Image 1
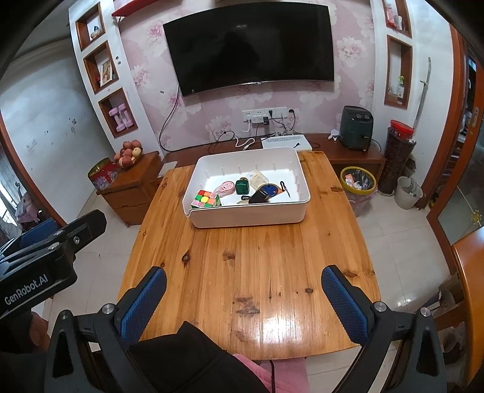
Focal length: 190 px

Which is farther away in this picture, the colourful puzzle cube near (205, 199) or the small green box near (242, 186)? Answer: the small green box
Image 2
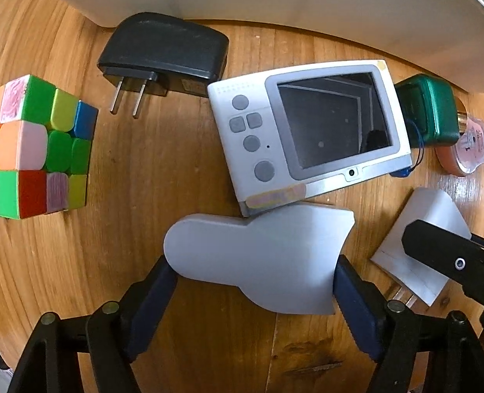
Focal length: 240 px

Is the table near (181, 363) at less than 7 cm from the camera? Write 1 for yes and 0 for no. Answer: 0
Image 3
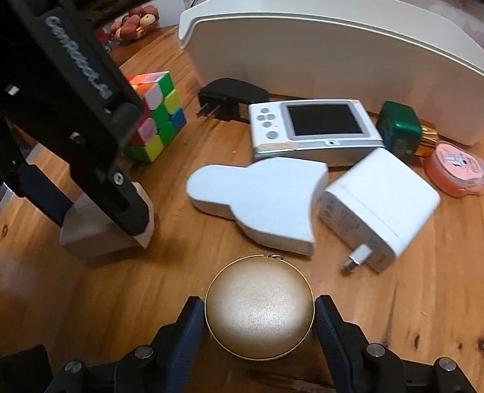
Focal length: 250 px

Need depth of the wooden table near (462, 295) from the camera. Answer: 10.4 cm
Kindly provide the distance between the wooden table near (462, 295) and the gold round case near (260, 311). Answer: 13.1 cm
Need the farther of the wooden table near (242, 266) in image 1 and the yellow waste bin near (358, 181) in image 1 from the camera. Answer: the yellow waste bin
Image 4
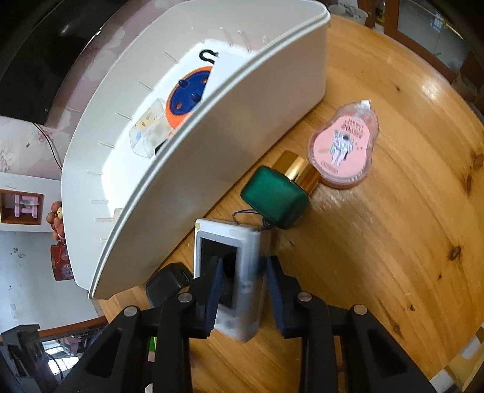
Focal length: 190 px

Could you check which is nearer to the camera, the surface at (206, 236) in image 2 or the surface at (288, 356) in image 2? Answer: the surface at (206, 236) in image 2
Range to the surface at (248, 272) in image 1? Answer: 39.5 cm
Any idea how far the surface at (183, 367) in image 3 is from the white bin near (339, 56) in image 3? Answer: 21.3 cm
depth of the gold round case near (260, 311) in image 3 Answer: 9.7 cm
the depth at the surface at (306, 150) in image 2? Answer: 8.7 cm
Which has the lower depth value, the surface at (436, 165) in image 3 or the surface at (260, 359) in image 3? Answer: the surface at (260, 359) in image 3
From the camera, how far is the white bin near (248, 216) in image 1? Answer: 44.1 cm
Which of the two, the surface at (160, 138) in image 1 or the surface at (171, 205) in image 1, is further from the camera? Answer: the surface at (160, 138) in image 1
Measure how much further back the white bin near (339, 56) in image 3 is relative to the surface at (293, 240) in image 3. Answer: 4.2 cm
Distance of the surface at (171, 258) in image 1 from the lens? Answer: 44.6 cm
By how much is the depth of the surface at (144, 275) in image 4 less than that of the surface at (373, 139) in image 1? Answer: 103.7 cm
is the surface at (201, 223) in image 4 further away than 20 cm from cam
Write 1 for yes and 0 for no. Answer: 0
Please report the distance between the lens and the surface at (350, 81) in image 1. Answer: 95.7 cm
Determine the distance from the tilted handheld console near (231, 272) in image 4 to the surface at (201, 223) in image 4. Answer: 3.9 cm
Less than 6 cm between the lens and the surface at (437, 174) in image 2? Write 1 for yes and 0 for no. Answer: 0
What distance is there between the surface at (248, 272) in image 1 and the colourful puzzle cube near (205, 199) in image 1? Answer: 20.3 cm
